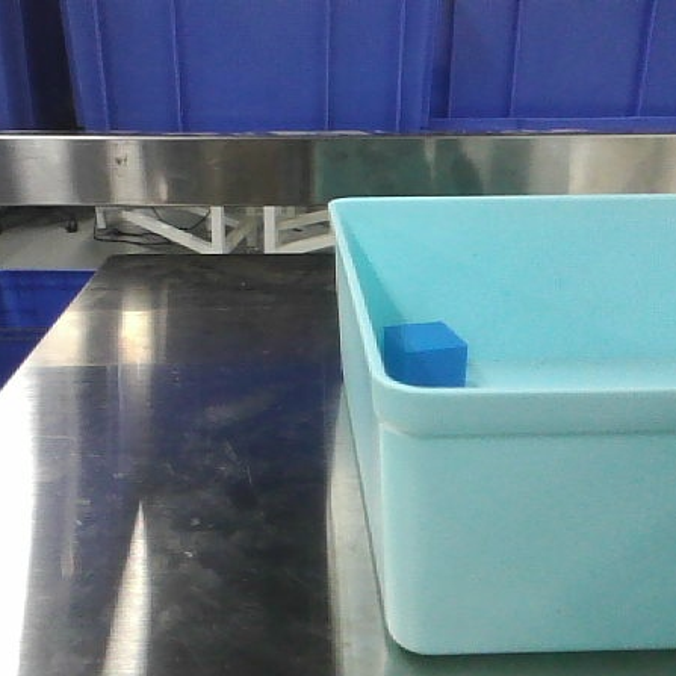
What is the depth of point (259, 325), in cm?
69.3
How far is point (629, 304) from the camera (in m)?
0.437
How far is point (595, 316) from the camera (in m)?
0.438
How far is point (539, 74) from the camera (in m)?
0.794
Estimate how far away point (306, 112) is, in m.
0.700
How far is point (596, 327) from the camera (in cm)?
44.1
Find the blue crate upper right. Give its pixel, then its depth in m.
(496, 65), 0.785 m
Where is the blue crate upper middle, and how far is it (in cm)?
(138, 67), 68.1 cm
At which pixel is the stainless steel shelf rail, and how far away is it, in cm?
(26, 170), 63.9 cm
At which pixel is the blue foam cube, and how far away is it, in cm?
(433, 353), 38.2 cm
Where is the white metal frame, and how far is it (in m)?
(213, 229), 2.885 m
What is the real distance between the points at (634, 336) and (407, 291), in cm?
14.1
